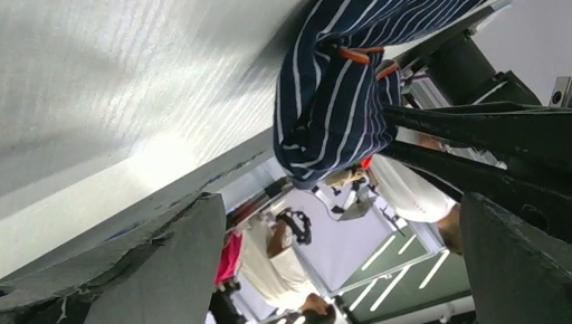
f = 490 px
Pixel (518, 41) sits 726 mm from the camera.
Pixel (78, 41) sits 88 mm from the camera.
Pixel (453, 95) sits 502 mm from the camera.
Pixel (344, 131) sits 161 mm from the camera.
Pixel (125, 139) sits 148 mm from the camera.
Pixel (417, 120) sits 177 mm from the camera.
